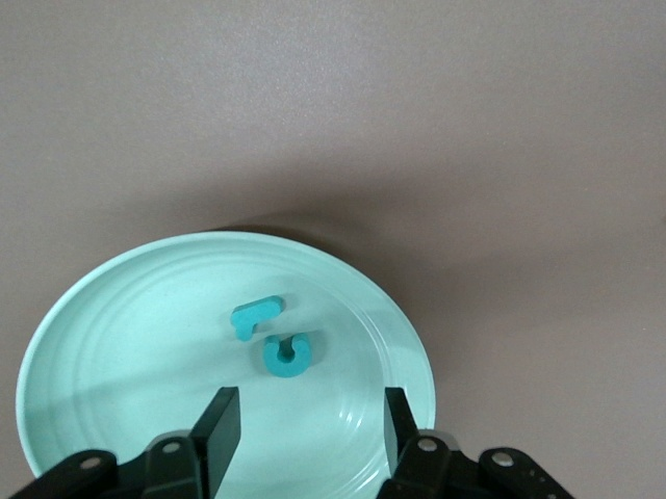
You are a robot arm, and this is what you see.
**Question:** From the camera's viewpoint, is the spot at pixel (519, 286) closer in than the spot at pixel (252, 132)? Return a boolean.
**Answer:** False

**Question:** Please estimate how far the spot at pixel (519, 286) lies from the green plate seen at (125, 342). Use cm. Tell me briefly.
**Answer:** It comes to 20.6 cm.

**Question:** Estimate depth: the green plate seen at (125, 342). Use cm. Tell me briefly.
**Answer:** Around 19.9 cm.

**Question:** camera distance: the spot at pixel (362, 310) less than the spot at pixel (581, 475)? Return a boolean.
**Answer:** True

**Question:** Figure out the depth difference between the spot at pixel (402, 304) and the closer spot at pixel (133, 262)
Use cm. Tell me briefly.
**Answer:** Approximately 3.9 cm.

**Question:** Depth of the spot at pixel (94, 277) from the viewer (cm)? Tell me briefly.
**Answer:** That's 17.2 cm.

